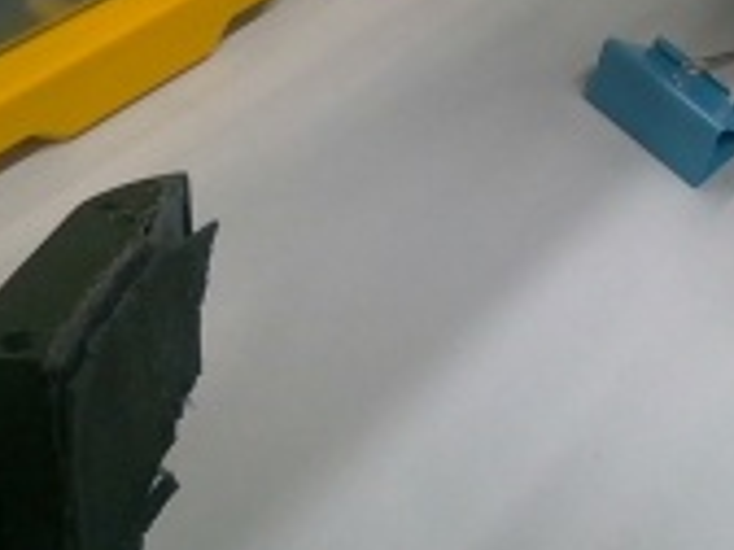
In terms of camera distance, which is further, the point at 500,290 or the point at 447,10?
the point at 447,10

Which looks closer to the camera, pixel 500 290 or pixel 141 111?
pixel 500 290

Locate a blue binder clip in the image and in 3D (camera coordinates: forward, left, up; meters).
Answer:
(679, 106), at (0.237, -0.080, 0.043)

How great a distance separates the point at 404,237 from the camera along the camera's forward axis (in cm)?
23.4

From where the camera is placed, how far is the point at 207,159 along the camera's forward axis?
251 mm

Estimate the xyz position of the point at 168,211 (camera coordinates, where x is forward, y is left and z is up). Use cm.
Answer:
(9.8, 2.0, 0.7)

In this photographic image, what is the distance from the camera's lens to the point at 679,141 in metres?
0.241

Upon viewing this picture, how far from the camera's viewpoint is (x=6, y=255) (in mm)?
233

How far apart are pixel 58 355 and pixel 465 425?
14.2 centimetres

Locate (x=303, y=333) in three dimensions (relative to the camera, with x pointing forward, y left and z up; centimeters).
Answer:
(21.9, 1.4, -1.3)

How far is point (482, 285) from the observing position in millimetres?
226

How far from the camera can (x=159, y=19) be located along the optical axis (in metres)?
0.251

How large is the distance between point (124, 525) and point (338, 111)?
188 mm

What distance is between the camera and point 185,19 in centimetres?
25.7

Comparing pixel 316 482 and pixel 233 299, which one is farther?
pixel 233 299

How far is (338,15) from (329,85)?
0.031 m

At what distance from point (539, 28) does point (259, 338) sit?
0.433 feet

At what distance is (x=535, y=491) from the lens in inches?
7.72
